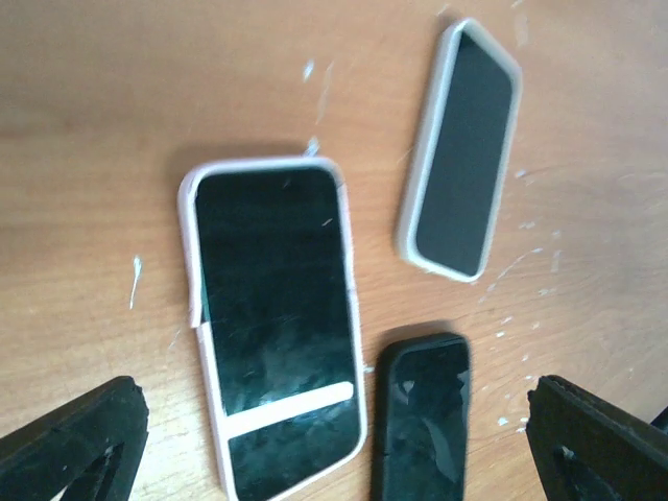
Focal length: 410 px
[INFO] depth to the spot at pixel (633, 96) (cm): 44
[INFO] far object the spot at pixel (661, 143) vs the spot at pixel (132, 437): spot at pixel (661, 143)
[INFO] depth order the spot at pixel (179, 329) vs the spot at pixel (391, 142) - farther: spot at pixel (391, 142)
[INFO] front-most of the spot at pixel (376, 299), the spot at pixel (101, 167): spot at pixel (101, 167)
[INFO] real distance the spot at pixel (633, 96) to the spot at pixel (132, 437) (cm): 56
